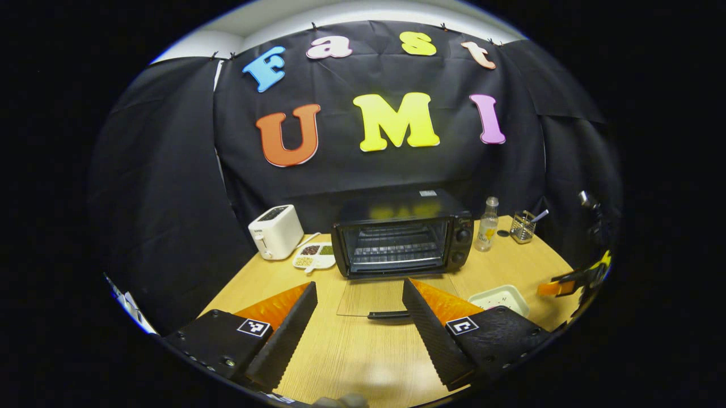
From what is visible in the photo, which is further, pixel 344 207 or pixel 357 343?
pixel 344 207

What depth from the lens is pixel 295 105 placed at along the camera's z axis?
653 millimetres

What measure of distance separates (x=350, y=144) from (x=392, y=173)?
225mm

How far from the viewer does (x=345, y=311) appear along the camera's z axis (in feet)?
1.150

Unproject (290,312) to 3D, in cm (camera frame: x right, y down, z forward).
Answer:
(-4.4, 7.4, 8.9)

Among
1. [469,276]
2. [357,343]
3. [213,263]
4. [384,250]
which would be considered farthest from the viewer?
[213,263]

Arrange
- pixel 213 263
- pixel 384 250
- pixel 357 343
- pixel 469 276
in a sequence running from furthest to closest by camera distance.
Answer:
pixel 213 263 → pixel 384 250 → pixel 469 276 → pixel 357 343

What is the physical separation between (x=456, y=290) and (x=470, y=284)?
0.045 m

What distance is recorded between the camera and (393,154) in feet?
2.340

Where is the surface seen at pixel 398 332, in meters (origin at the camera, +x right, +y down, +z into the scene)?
(0.074, 0.281, 0.275)

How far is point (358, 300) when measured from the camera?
0.382 metres

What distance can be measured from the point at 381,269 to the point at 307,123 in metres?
0.702

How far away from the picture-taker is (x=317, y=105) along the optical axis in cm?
65.5

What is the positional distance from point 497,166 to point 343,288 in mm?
874

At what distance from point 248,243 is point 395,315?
0.829m

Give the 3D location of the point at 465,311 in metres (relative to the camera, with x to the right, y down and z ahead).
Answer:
(0.064, 0.072, 0.080)

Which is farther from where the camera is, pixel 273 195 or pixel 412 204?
pixel 273 195

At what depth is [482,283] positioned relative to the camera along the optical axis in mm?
344

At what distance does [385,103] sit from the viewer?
2.119 feet

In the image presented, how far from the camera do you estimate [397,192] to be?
2.447 feet

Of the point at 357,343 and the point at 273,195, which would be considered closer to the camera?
the point at 357,343

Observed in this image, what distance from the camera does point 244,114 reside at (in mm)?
636

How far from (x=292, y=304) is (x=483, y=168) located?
0.892 m
